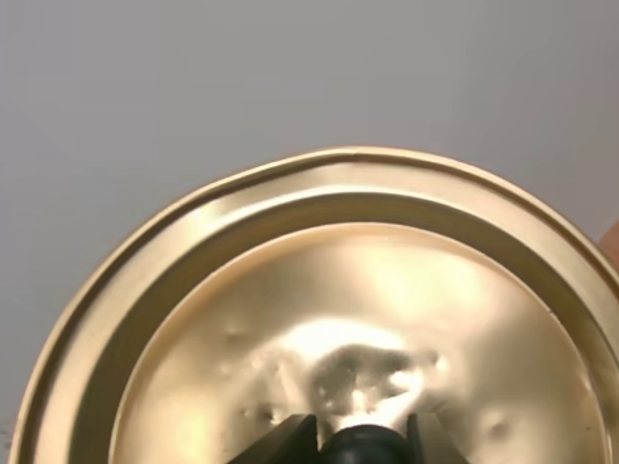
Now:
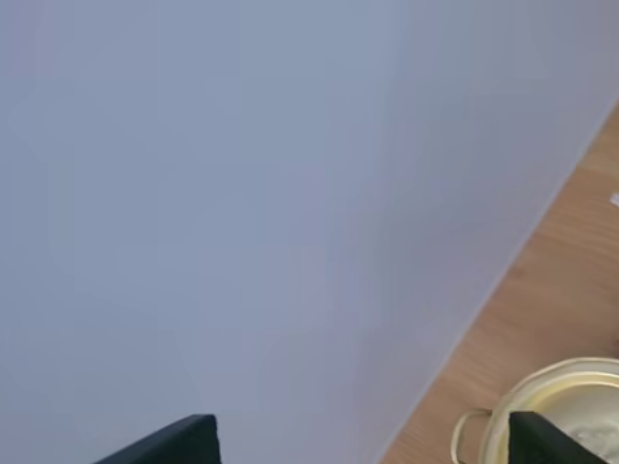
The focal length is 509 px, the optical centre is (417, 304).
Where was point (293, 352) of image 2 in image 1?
hidden
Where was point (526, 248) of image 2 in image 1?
hidden
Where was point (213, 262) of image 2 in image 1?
hidden
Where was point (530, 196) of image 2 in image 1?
hidden
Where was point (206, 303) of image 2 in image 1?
hidden
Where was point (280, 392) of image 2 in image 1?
hidden
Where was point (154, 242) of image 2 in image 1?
hidden
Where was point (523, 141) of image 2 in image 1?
[554, 209]
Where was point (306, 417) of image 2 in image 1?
hidden
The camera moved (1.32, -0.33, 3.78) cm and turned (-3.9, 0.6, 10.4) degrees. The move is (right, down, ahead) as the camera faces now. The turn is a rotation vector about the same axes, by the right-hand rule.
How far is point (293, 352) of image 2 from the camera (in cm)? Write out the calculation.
Same point in image 1: hidden, so can't triangulate
Depth by eye: about 39.0 cm
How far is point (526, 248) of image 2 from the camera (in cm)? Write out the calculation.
Same point in image 1: hidden, so can't triangulate
Depth by eye: about 53.9 cm
